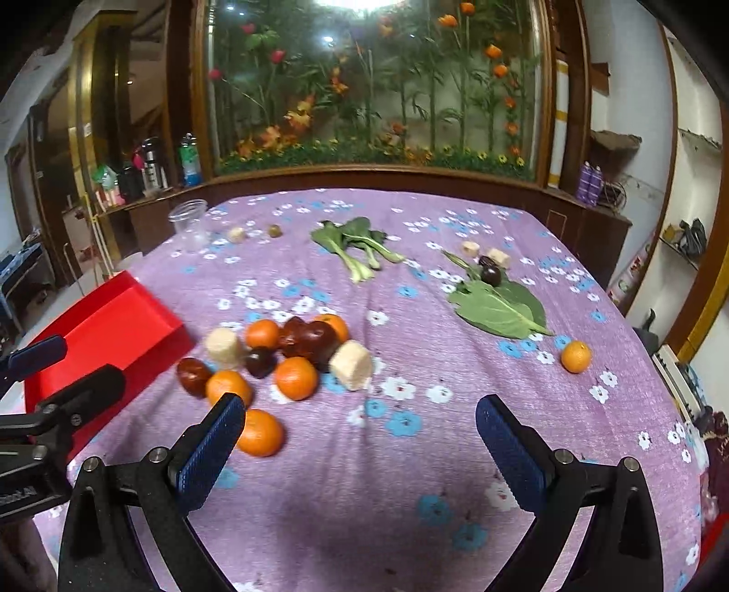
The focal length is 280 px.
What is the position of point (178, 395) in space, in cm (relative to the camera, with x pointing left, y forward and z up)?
(16.4, 20.6, -7.4)

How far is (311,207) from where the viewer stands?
594 millimetres

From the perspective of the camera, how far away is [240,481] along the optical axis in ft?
0.504

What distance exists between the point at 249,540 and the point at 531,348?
295mm

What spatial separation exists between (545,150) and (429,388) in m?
1.458

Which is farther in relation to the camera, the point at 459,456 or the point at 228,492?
the point at 459,456

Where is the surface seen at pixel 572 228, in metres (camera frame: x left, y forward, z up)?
(-1.083, 1.076, 0.438)

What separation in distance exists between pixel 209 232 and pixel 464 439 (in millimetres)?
580

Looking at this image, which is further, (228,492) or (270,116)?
(270,116)

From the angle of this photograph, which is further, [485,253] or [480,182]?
[480,182]

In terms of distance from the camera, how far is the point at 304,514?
0.139 metres

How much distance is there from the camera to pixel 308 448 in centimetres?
17.8

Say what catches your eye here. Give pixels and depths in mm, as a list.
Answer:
- large green leaf (499,308): 285 mm
- lone orange (575,356): 209 mm

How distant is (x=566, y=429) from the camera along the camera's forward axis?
17.3 centimetres

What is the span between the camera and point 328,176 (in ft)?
4.022

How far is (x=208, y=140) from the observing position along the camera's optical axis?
3.751 feet

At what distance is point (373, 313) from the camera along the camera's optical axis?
0.295 m

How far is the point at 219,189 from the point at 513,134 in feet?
5.202
